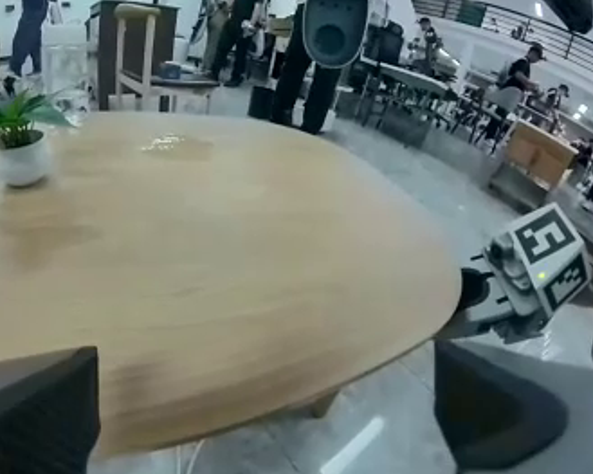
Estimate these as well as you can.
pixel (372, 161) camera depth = 2.08 metres
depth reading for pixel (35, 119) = 0.16 metres
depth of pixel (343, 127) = 2.82 metres
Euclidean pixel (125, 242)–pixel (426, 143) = 3.47 metres
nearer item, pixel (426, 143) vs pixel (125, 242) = Pixel (125, 242)
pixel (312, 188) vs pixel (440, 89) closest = Pixel (312, 188)
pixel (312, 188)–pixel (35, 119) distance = 0.31 metres
